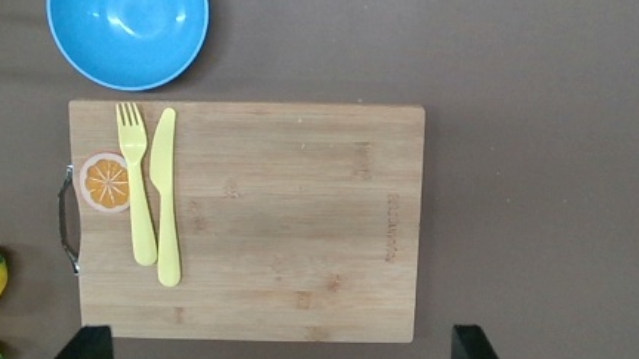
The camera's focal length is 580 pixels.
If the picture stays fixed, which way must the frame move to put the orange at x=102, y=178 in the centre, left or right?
left
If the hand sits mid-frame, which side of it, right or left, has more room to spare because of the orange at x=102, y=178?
right
